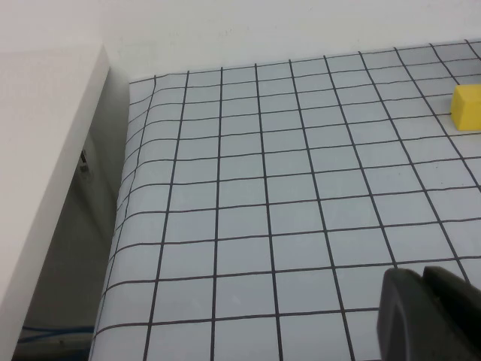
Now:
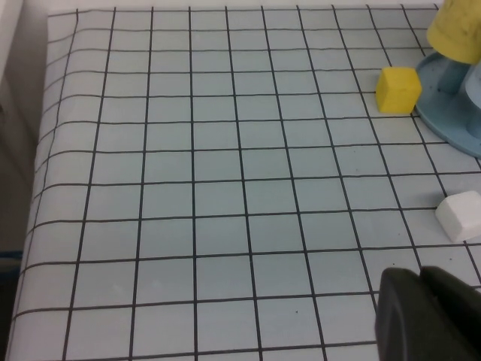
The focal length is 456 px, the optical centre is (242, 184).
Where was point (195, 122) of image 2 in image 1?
[266, 153]
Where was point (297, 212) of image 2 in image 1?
[380, 226]
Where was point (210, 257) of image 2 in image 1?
[290, 272]
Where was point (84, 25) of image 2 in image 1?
[161, 86]
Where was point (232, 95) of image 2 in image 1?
[301, 128]
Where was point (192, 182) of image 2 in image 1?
[266, 204]
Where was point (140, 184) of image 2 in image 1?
[215, 209]
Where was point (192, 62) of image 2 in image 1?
[260, 105]
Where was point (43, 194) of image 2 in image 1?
[125, 223]
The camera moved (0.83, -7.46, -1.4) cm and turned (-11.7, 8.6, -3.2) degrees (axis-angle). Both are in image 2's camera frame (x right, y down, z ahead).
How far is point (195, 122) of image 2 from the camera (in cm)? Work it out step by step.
Match in image 1: (266, 153)
Lens distortion: small
Without the rotation = (266, 153) rotated by (11.7, -8.6, 3.2) degrees = (201, 56)
Parallax in y = 56 − 122 = -66 px
Pixels from centre = 56 − 184 = -128 px
Depth = (focal length × move down − pixels from centre × move ahead) / parallax = (456 × (-7.46) − (-128) × (-1.4)) / (-66) = (-3401.76 − 179.2) / (-66) = -3580.96 / (-66) = 54.3 cm
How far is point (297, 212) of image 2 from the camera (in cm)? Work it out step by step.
Match in image 1: (380, 226)
Lens distortion: small
Without the rotation = (380, 226) rotated by (11.7, -8.6, 3.2) degrees = (308, 138)
Parallax in y = 138 − 212 = -74 px
Pixels from centre = 138 − 184 = -46 px
Depth = (focal length × move down − pixels from centre × move ahead) / parallax = (456 × (-7.46) − (-46) × (-1.4)) / (-74) = (-3401.76 − 64.4) / (-74) = -3466.16 / (-74) = 46.8 cm
